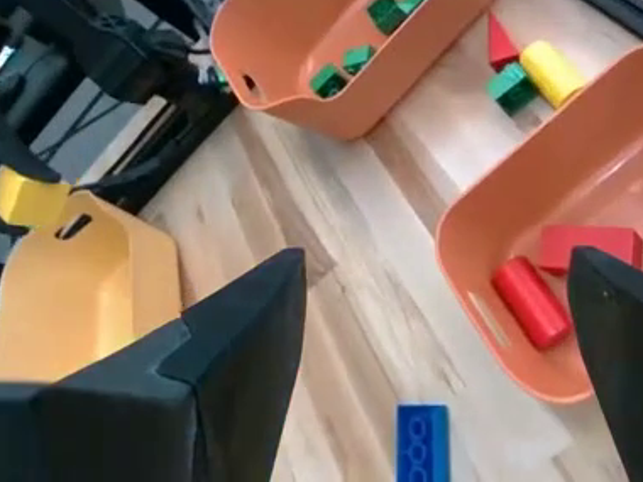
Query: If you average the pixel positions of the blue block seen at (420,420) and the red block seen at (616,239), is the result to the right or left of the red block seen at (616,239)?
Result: left
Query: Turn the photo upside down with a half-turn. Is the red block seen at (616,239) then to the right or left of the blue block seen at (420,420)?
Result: left
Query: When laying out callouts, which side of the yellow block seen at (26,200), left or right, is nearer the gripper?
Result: right
